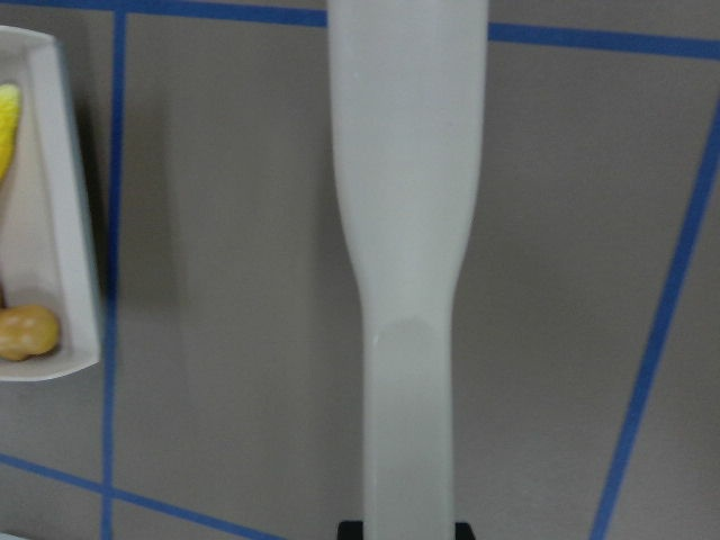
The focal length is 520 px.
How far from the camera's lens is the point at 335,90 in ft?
0.416

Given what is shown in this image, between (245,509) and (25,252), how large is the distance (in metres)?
0.281

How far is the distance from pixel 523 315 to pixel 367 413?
0.238 metres

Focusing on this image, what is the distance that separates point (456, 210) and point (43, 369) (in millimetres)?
412

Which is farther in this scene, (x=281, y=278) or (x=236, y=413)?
(x=236, y=413)

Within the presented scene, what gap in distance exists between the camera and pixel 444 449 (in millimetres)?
130

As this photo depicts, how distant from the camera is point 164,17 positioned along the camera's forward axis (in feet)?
1.176

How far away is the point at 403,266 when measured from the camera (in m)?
0.125

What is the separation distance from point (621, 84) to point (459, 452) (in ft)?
0.868

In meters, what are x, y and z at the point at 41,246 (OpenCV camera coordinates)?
(-0.262, -0.018, 0.425)

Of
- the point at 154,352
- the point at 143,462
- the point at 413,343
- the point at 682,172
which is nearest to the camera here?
the point at 413,343

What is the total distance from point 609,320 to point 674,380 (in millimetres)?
57

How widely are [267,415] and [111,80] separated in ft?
0.908

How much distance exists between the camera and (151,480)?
0.453 meters

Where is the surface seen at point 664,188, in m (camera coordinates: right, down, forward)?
(0.180, -0.048, 0.309)

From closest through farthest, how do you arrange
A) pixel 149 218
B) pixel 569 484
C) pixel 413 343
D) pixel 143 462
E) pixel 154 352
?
pixel 413 343 < pixel 569 484 < pixel 149 218 < pixel 154 352 < pixel 143 462

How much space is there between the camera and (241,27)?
347 mm

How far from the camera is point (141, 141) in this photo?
0.383 meters

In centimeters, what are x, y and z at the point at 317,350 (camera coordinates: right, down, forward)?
(-3.2, 6.1, 38.7)

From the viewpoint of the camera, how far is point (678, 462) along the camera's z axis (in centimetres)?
34.2

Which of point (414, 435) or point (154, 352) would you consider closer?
point (414, 435)

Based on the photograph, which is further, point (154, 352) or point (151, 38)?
point (154, 352)

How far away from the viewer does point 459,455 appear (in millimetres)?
378
